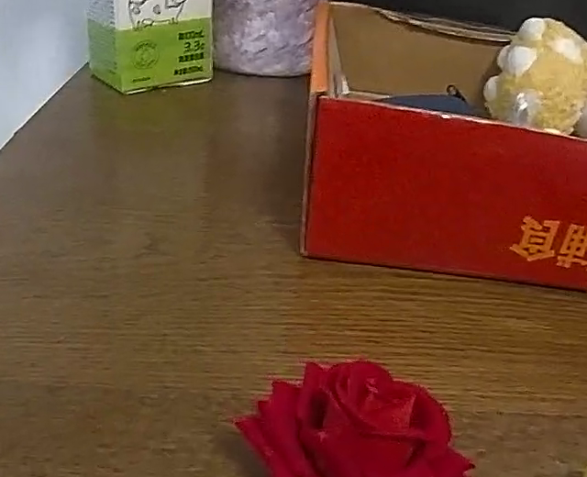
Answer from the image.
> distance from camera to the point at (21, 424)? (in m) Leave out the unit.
0.193
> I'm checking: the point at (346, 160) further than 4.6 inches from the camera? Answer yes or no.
Yes.
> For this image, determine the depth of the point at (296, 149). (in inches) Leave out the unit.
15.5
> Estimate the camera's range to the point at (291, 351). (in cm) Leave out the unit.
23.4
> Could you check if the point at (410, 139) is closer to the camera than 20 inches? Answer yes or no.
Yes.
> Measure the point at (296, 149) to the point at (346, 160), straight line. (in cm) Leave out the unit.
13.5
